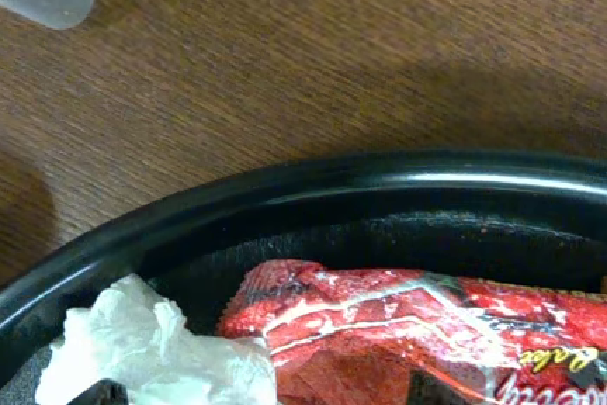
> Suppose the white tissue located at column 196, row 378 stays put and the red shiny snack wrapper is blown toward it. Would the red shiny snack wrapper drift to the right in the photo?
No.
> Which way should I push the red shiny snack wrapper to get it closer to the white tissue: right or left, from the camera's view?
Left.
